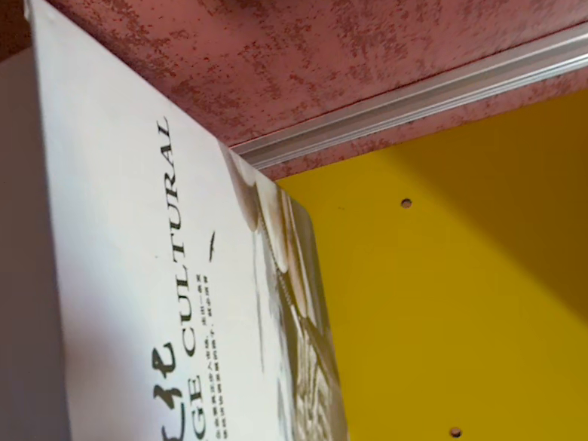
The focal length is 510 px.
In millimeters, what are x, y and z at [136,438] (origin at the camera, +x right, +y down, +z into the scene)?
(-33, 43, 100)

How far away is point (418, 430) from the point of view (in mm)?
324

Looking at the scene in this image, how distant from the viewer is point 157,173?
5.27 inches

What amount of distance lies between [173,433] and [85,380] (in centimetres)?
3.6

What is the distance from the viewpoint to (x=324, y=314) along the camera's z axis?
0.331 m

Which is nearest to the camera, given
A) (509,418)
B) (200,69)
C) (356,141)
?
(509,418)

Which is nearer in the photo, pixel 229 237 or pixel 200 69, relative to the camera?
pixel 229 237

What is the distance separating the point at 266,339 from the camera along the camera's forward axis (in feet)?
0.668

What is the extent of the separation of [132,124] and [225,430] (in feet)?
0.285

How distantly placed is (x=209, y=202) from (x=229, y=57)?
0.983ft

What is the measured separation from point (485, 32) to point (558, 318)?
0.332 meters

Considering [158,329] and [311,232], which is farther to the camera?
[311,232]

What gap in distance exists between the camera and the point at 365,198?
35.0cm

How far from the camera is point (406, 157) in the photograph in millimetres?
348

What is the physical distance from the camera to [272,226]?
0.799 feet

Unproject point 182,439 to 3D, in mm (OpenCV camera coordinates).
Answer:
(-28, 51, 120)

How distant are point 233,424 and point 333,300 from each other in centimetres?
19.5

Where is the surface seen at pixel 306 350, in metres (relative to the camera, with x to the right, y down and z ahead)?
(0.004, 0.062, 0.264)

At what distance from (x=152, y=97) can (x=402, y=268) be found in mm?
230

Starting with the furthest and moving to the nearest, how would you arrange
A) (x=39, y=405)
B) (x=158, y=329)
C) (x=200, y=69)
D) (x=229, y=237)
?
(x=200, y=69), (x=229, y=237), (x=158, y=329), (x=39, y=405)

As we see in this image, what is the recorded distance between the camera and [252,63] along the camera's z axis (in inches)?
18.31

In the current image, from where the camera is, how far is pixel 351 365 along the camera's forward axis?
336 millimetres

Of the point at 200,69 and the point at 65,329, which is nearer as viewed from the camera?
the point at 65,329
